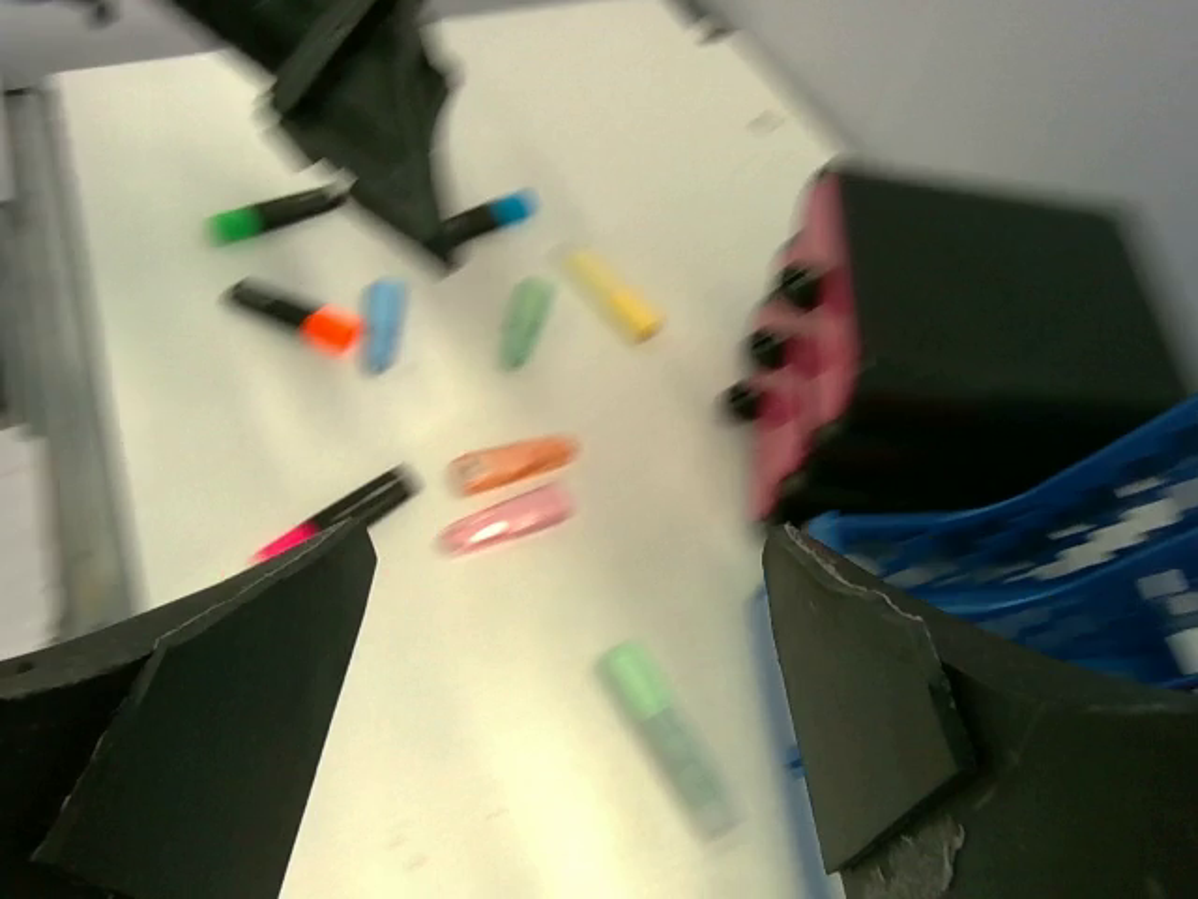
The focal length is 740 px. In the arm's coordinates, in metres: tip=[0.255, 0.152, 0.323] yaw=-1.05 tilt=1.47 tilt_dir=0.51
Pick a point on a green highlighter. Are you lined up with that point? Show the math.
Green highlighter: at (639, 684)
Spot straight below the gripper: (524, 795)
Error right in the picture ≈ 0.063 m
Error up in the picture ≈ 0.062 m
Picture right, in the arm's axes = (cos(yaw), sin(yaw)) = (cos(-1.05), sin(-1.05)) = (0.498, -0.867)
Picture up, in the arm's axes = (-sin(yaw), cos(yaw)) = (0.867, 0.498)
Move = error right × picture right + error up × picture up = 0.063 × (0.498, -0.867) + 0.062 × (0.867, 0.498) = (0.085, -0.024) m
New position = tip + move = (0.255, 0.152) + (0.085, -0.024) = (0.340, 0.128) m
Length of the move = √(0.085² + (-0.024)²) = 0.088 m
Lined up (within 0.02 m)? 0.088 ≥ 0.02, so no
